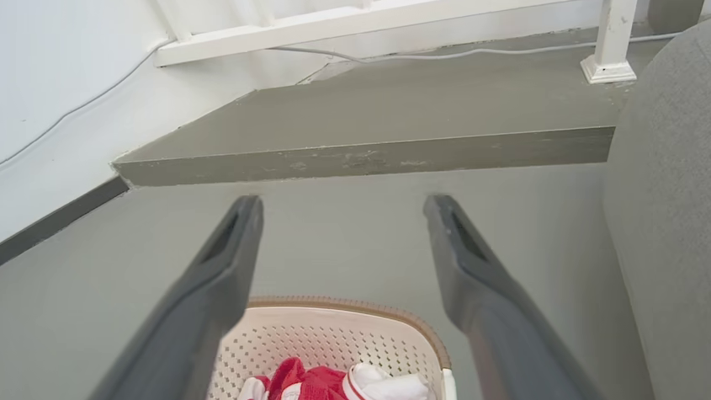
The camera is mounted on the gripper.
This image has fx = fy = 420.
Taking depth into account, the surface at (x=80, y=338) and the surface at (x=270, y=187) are 16 inches apart.
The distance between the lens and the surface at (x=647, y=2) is 30 inches.
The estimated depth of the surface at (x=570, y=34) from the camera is 33 inches.
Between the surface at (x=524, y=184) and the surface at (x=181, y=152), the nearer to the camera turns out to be the surface at (x=524, y=184).
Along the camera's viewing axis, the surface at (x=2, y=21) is 26 inches out.
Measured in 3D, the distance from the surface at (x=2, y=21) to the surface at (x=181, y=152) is 15 inches.
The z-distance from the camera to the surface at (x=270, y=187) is 32 inches.
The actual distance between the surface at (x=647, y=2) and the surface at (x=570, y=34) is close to 5 inches.
